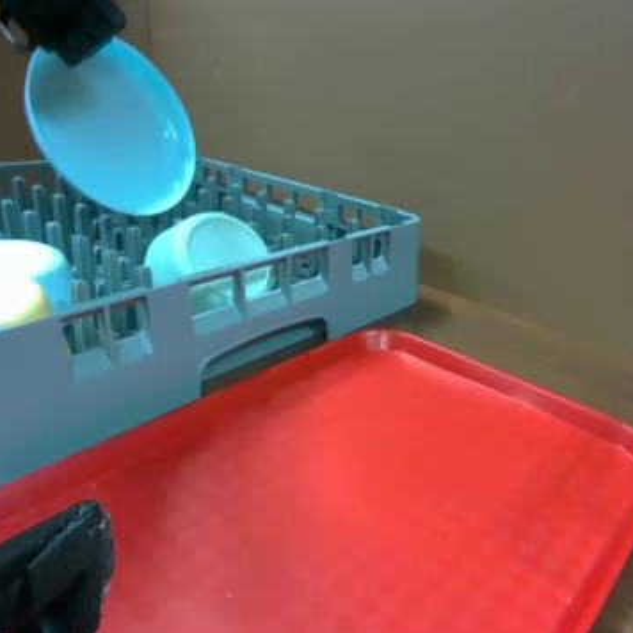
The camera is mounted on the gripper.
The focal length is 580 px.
<question>Tell me the sideways offset of the red tray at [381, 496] relative to the end effector. In mm, please.</question>
<answer>7 to the left</answer>
<question>Distance the end effector must still advance to draw even with the red tray in mm?</question>
<answer>222</answer>
